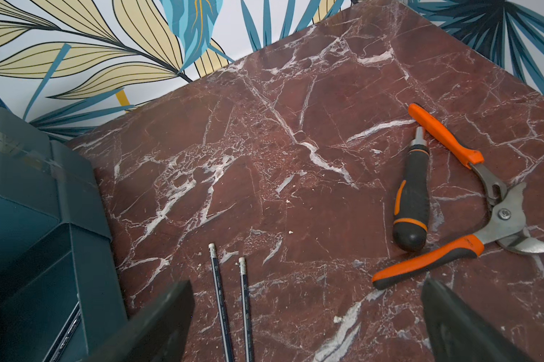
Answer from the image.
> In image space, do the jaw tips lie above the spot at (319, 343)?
yes
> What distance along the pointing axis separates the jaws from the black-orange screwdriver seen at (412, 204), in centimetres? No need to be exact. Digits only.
14
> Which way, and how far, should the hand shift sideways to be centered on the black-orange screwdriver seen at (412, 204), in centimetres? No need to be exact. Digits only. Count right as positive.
+11
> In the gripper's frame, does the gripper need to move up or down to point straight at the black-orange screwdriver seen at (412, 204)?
down
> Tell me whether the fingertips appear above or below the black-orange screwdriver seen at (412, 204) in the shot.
below
